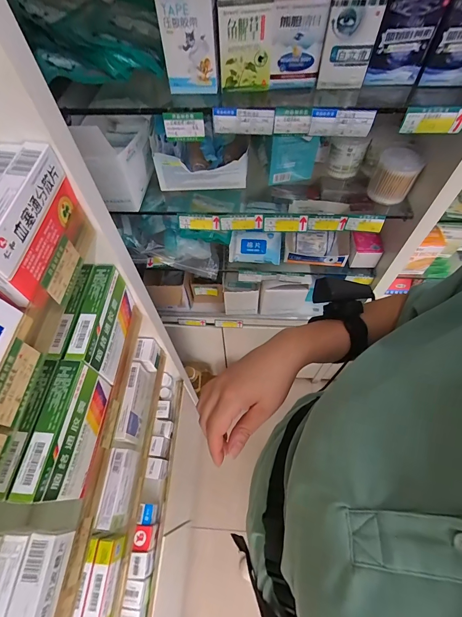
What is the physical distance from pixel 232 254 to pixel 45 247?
1.755 ft

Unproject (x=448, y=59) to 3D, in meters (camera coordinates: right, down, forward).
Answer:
(0.309, -0.352, 0.423)

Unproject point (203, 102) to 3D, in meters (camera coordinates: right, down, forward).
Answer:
(-0.043, -0.322, 0.468)

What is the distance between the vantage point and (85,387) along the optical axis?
0.337 meters

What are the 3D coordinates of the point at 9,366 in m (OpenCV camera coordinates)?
(-0.166, 0.043, 0.224)

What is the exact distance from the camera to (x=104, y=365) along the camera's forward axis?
1.246 ft

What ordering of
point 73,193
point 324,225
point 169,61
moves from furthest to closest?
point 324,225, point 169,61, point 73,193

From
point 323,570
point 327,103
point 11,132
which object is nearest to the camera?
point 323,570

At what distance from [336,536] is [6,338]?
27.0cm

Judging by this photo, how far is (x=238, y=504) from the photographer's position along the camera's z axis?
1188mm

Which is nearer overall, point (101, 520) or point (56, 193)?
point (56, 193)

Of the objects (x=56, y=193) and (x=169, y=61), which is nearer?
(x=56, y=193)

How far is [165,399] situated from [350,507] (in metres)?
0.618

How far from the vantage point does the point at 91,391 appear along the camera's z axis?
0.346m

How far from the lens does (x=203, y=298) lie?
94.4 centimetres

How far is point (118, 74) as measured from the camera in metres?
0.485

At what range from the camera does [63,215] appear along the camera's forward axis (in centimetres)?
28.2

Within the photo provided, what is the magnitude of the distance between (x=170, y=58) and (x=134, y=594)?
898 mm

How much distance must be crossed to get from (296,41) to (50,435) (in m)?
0.569

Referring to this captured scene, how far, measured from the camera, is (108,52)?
1.501ft

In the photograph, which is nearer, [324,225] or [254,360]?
[254,360]

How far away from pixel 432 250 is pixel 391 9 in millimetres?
456

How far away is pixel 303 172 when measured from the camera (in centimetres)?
63.8
